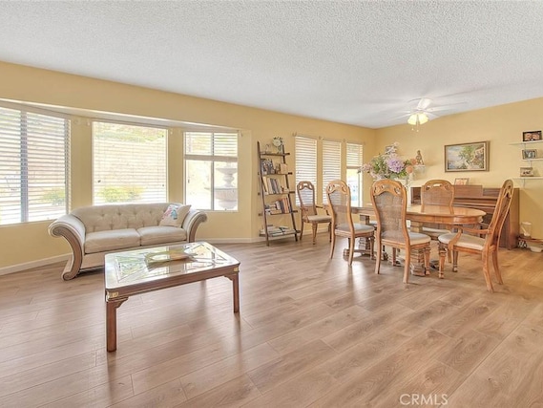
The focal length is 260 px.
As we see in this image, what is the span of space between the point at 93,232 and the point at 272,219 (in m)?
3.06

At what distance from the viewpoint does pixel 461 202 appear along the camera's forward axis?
4626mm

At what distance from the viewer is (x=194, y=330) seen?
1997 mm

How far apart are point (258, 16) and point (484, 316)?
3206 millimetres

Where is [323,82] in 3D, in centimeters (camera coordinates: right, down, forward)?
(76, -176, 373)

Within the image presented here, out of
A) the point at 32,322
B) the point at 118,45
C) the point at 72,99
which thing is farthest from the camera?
the point at 72,99

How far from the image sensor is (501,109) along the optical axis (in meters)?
4.65

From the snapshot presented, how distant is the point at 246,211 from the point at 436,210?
3.15m

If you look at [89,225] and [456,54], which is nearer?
[456,54]

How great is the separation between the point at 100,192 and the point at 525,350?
516 centimetres

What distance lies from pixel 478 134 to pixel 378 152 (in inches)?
88.3

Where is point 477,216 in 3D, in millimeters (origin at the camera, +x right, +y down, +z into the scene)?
(2180, 131, 2717)

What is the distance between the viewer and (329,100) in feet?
14.9

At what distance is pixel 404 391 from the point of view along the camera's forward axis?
1390 millimetres

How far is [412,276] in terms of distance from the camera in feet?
10.1

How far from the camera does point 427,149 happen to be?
18.8 ft

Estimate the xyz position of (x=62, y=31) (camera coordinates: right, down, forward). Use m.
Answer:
(-2.01, -1.66, 2.49)

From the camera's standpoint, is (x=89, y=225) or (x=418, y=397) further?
(x=89, y=225)

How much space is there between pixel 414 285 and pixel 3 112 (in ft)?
17.5

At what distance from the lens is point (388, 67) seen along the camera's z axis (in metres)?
3.19

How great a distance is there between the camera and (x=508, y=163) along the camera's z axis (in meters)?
4.62

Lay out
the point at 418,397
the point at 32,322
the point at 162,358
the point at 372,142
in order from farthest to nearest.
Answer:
1. the point at 372,142
2. the point at 32,322
3. the point at 162,358
4. the point at 418,397
